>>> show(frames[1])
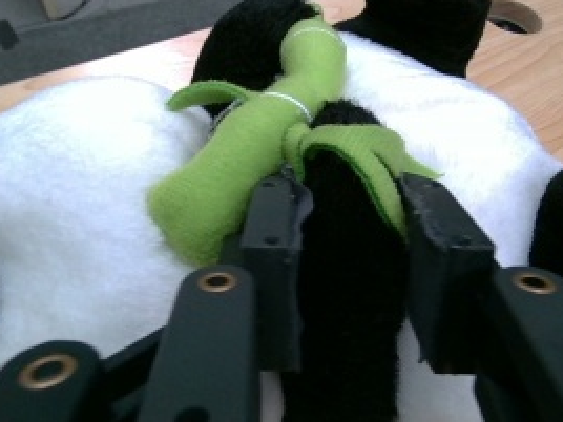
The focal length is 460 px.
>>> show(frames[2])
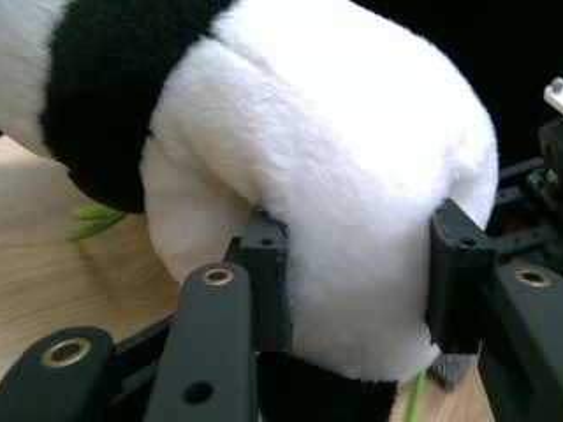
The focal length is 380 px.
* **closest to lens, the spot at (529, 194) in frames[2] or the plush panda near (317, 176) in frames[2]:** The plush panda near (317, 176) in frames[2]
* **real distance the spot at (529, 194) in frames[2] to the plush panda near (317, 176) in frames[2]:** 18.5 cm
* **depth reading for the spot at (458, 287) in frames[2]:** 7.5 cm
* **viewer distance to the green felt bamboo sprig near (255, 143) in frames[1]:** 10.2 cm
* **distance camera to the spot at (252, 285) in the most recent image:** 7.8 cm
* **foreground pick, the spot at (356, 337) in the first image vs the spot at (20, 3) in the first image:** The spot at (356, 337) in the first image
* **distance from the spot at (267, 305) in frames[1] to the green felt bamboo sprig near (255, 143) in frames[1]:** 3.9 cm
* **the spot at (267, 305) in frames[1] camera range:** 7.7 cm
